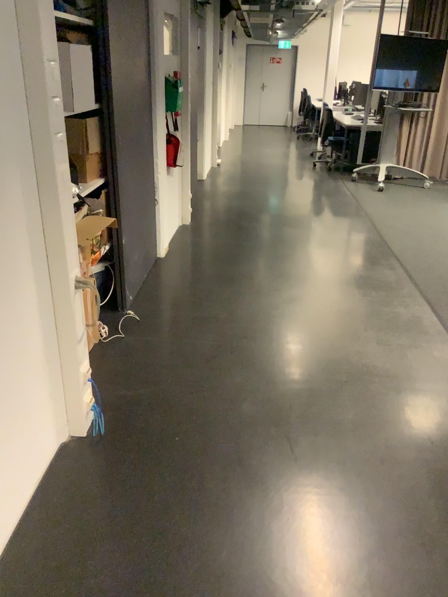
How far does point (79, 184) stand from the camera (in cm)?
261

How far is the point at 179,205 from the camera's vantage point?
491 centimetres

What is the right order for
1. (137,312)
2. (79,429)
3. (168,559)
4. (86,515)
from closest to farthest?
(168,559) < (86,515) < (79,429) < (137,312)

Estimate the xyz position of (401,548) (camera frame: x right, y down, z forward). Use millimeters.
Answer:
(599, 861, 1668)

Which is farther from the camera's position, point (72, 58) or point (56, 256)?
point (72, 58)

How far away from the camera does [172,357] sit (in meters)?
2.73

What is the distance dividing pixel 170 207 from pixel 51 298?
263 centimetres

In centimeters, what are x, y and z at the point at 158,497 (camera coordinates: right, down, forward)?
(-24, 76, 183)

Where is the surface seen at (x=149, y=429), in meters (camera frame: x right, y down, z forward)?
(-0.32, 0.60, 2.18)

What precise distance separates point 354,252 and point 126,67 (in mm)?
2541

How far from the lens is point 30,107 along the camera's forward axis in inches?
60.9

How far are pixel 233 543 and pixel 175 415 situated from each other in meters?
0.71

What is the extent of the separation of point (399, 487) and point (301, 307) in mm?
1586

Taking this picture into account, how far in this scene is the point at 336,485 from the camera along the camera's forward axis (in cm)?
190

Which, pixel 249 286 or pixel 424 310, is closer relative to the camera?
pixel 424 310

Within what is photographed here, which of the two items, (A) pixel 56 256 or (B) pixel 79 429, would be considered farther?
(B) pixel 79 429

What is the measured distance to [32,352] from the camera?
1.76 metres

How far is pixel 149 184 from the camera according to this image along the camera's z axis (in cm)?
327

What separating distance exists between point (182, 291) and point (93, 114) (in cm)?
145

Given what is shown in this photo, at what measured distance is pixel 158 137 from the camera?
3621 mm

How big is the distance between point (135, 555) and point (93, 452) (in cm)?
52

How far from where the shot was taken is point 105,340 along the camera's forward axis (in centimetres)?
280

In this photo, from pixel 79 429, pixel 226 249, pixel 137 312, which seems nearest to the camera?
pixel 79 429
